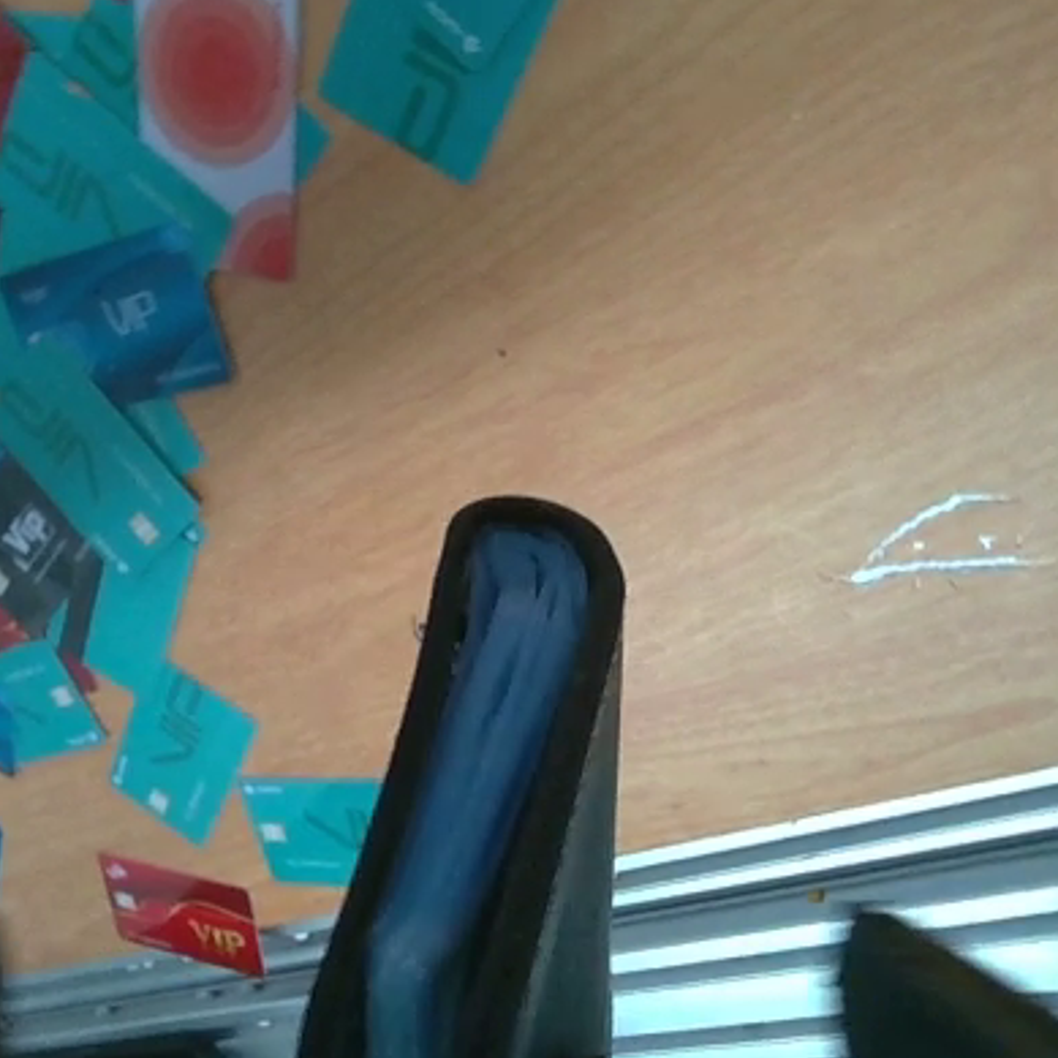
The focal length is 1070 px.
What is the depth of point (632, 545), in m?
0.327
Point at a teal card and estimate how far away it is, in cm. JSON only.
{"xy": [189, 735], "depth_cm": 44.5}
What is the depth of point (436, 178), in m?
0.303
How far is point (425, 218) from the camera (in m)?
0.309
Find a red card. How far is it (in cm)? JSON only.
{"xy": [183, 912], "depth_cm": 50.0}
